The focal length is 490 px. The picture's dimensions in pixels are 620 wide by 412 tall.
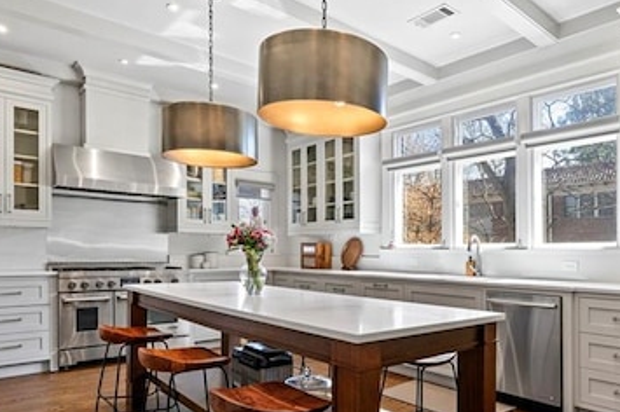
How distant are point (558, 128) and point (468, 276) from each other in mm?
1535

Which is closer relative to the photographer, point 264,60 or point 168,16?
point 264,60

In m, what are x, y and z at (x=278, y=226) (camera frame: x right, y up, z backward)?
(-0.39, -0.30, -7.10)

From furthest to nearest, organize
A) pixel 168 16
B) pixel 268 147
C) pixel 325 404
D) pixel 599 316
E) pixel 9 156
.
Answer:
1. pixel 268 147
2. pixel 9 156
3. pixel 168 16
4. pixel 599 316
5. pixel 325 404

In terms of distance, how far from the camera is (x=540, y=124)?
4.18 m

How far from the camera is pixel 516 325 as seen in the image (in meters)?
3.37

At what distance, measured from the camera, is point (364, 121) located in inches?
94.9

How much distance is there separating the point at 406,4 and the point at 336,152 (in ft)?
8.27

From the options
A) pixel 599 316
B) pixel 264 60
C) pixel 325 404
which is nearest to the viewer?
pixel 325 404

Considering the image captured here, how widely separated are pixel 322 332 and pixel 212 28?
3195 mm

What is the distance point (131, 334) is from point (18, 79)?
3.16 metres

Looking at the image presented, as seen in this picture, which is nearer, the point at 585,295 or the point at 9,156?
the point at 585,295

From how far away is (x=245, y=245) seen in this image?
3.19 m

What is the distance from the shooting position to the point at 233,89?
5868mm

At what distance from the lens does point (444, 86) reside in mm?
4932

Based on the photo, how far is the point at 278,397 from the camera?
6.57 feet

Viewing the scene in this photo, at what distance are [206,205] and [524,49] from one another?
3.97m

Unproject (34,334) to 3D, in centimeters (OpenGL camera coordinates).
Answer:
(-250, -122, -495)

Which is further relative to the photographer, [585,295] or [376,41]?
[376,41]

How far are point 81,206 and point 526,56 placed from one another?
475 centimetres

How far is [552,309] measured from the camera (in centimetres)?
313

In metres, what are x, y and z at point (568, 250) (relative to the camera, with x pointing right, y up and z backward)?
(2.17, -0.37, -3.77)

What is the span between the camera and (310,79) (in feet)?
6.63
